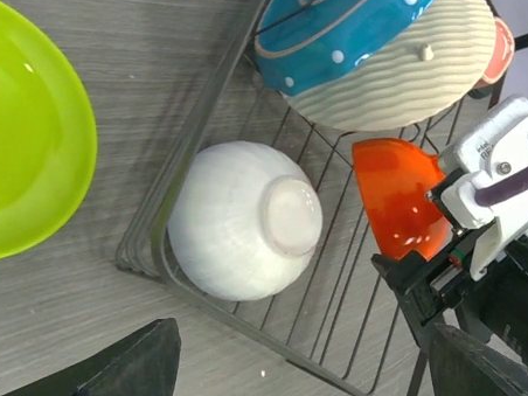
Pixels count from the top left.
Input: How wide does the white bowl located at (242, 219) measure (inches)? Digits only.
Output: 3.9
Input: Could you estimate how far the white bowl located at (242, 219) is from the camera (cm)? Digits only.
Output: 32.2
